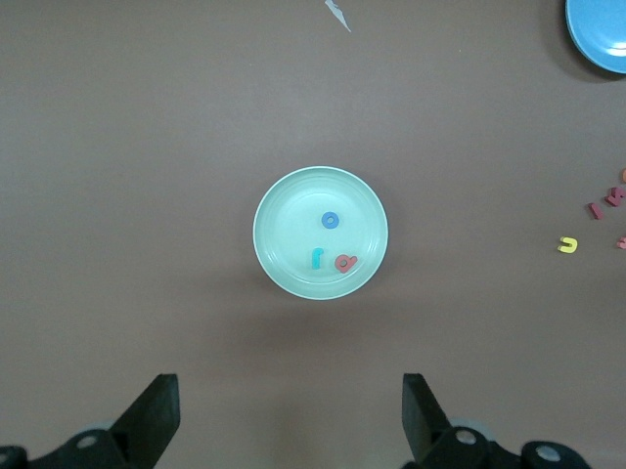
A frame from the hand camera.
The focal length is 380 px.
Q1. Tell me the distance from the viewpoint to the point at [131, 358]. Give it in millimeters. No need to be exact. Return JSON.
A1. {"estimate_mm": 608}

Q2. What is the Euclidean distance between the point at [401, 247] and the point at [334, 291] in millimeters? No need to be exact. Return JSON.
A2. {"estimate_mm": 124}

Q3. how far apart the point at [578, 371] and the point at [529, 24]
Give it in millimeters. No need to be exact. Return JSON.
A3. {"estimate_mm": 549}

